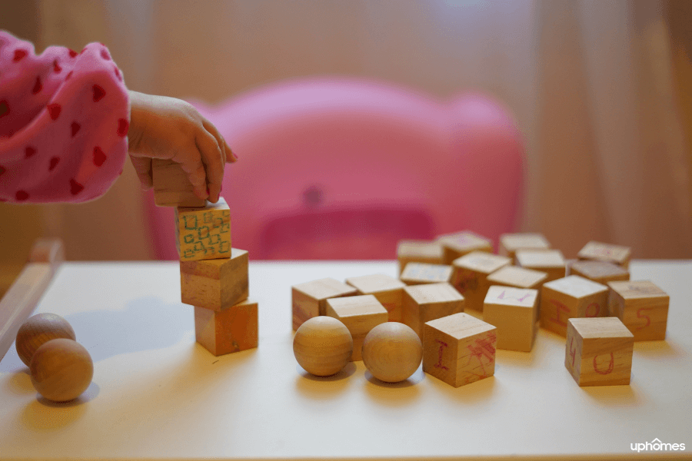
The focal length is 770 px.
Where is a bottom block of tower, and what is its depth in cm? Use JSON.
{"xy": [227, 328], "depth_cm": 44.8}
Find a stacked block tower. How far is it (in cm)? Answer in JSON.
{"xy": [209, 264], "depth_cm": 43.6}
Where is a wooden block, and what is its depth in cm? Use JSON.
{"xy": [459, 349], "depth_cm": 40.8}
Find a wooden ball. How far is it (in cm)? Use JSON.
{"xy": [61, 369], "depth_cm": 38.0}
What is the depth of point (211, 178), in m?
0.446
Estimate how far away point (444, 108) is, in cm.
87.0
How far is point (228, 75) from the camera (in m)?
0.876
